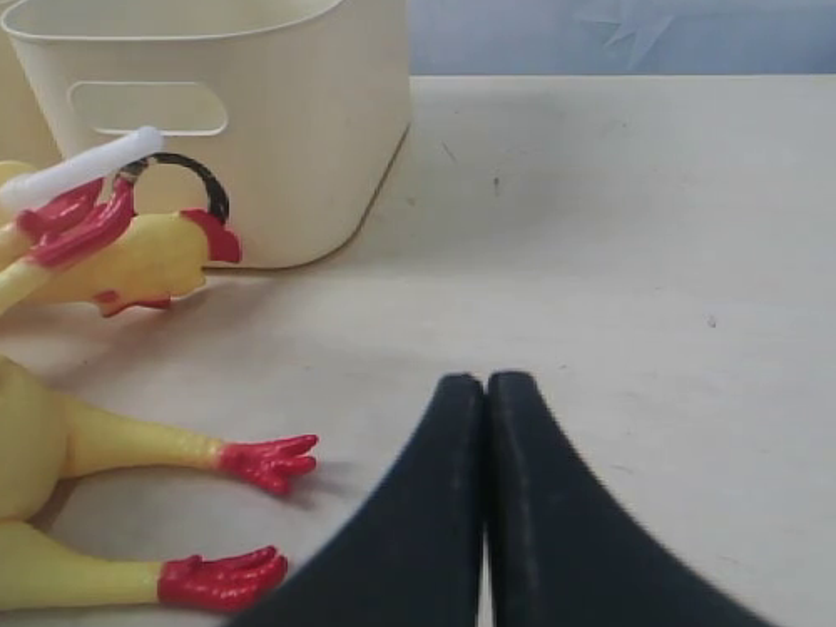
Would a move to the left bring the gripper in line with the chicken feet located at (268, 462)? Yes.
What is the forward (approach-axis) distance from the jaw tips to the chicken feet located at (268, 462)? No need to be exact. 0.18m.
